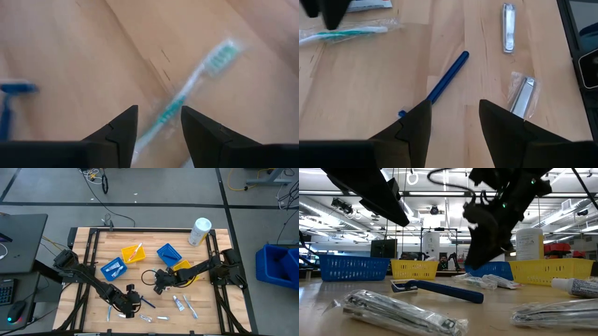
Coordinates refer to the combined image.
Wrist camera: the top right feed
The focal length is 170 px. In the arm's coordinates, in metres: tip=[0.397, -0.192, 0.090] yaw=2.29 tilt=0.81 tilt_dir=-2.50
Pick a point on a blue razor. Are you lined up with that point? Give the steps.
Blue razor: at (447, 78)
Where the gripper would land if lowered vertically: (444, 131)
Error right in the image: about 0.004 m
Error up in the image: about 0.059 m
Image right, in the arm's axes = (cos(yaw), sin(yaw)) = (cos(2.29), sin(2.29)) = (-0.659, 0.752)
Image up, in the arm's axes = (-sin(yaw), cos(yaw)) = (-0.752, -0.659)
Move = error right * image right + error up * image up = 0.004 * (-0.659, 0.752) + 0.059 * (-0.752, -0.659) = (-0.047, -0.036) m
Goal = tip + move = (0.397, -0.192) + (-0.047, -0.036) = (0.350, -0.228) m
Length of the move = sqrt((-0.047)^2 + (-0.036)^2) = 0.059 m
Lined up (within 0.02 m)? 0.059 >= 0.02, so no
